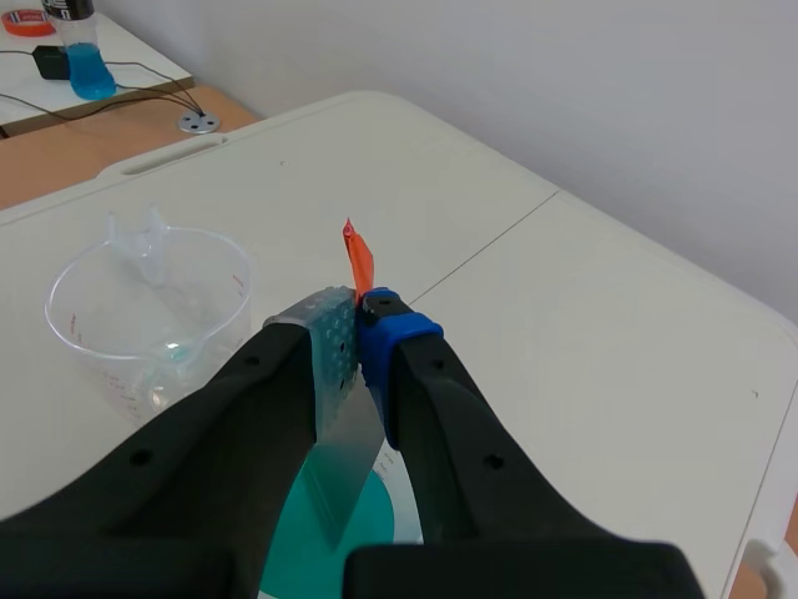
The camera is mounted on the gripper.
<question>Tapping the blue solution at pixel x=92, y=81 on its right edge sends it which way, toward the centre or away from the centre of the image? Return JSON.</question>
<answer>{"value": "away from the centre"}</answer>
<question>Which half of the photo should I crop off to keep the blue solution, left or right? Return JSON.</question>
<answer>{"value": "right"}</answer>
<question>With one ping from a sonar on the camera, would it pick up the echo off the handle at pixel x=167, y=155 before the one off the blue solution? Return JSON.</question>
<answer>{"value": "yes"}</answer>
